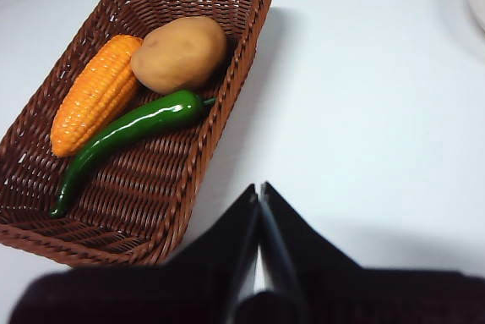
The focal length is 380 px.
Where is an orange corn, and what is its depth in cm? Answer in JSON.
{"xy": [104, 87], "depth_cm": 34.5}
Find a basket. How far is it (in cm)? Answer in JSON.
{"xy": [128, 217], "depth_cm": 31.2}
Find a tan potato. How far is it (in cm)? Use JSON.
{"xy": [179, 55], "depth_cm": 32.9}
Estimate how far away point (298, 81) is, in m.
0.372
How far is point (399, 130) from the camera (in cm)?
31.8
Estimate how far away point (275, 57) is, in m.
0.398
